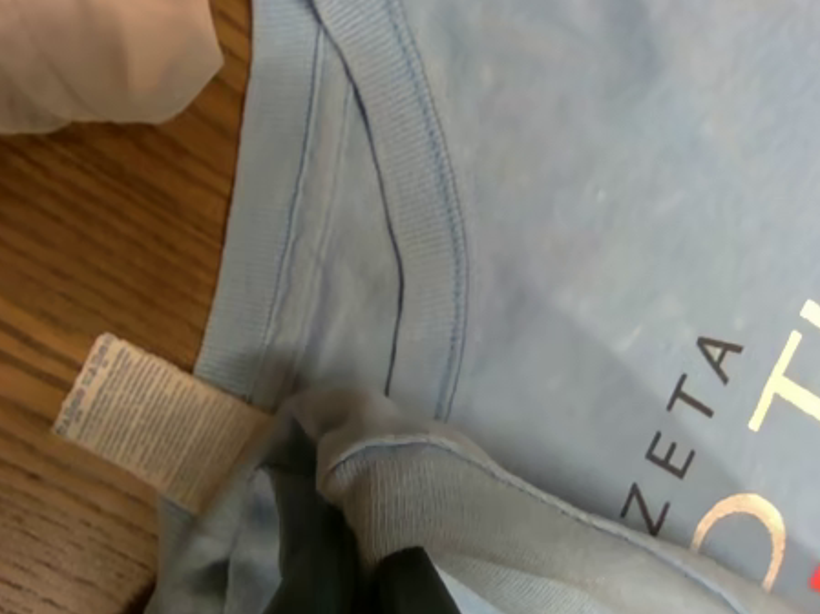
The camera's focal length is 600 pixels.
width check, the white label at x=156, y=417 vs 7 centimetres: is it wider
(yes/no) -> No.
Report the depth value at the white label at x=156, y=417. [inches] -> 5.6 inches.
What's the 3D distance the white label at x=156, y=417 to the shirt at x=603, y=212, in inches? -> 4.9 inches.
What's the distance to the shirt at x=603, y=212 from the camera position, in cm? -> 15.7 centimetres.
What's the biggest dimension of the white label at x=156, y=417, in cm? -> 4.2 centimetres.
